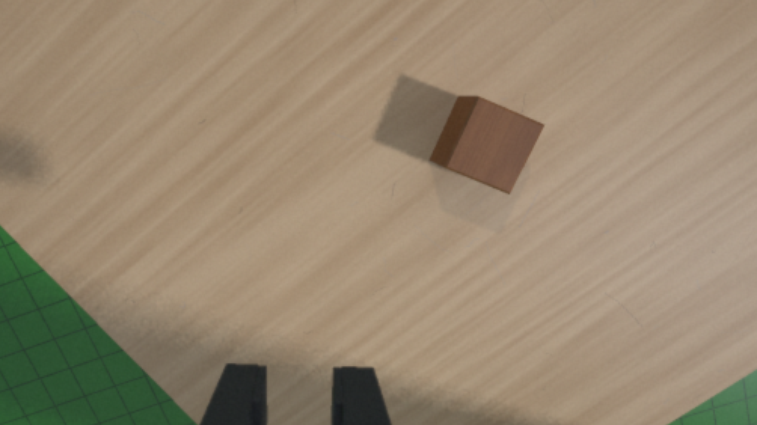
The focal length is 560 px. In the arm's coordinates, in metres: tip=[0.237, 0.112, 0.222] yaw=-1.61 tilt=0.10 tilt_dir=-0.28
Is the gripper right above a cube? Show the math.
Cube: pixel (486, 142)
Where the gripper would land: (301, 249)
Offset right in the image: about 0.074 m
Offset up in the image: about 0.055 m
Image right, in the arm's axes = (cos(yaw), sin(yaw)) = (cos(-1.61), sin(-1.61)) = (-0.039, -0.999)
Image up, in the arm's axes = (-sin(yaw), cos(yaw)) = (0.999, -0.039)
Move = offset right * image right + offset up * image up = 0.074 * (-0.039, -0.999) + 0.055 * (0.999, -0.039) = (0.052, -0.076) m
New position = tip + move = (0.237, 0.112) + (0.052, -0.076) = (0.289, 0.036) m
Length of the move = sqrt(0.052^2 + (-0.076)^2) = 0.092 m
Lined up (within 0.02 m)? 0.092 >= 0.02, so no
